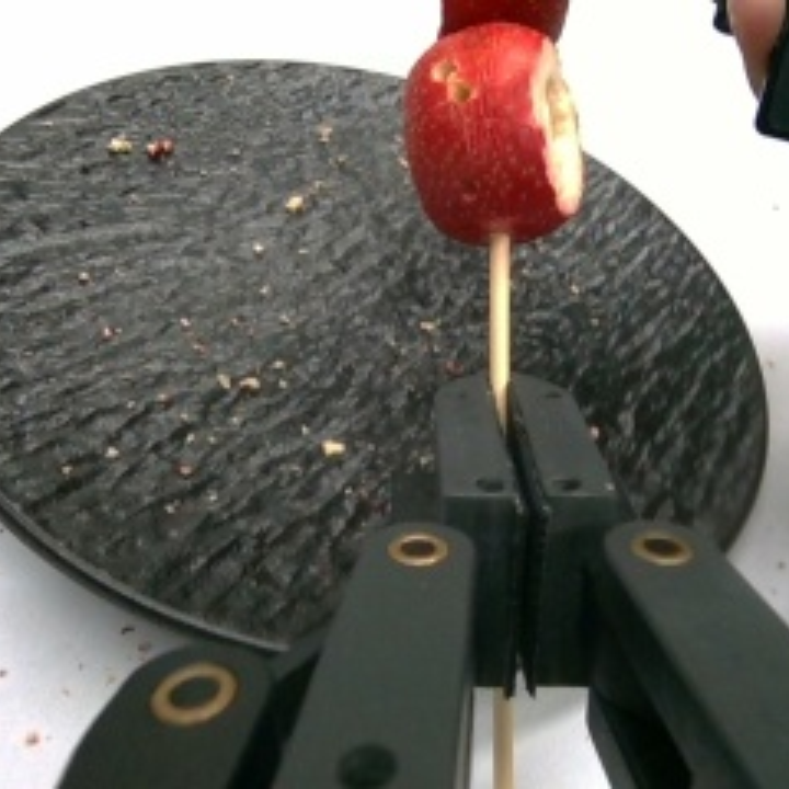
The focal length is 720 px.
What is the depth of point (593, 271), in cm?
22.1
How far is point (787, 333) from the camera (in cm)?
24.9
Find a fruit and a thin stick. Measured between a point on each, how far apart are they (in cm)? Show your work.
Fruit: pixel (494, 152), depth ≈ 9.2 cm
Thin stick: pixel (507, 747), depth ≈ 8.8 cm
Offset in the image plane ≈ 7.5 cm
Depth offset = 9.2 - 8.8 = 0.4 cm
Straight-line distance = √(offset in the image plane² + depth offset²) = √(7.5² + 0.4²) = 7.5 cm
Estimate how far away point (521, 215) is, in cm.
9.6
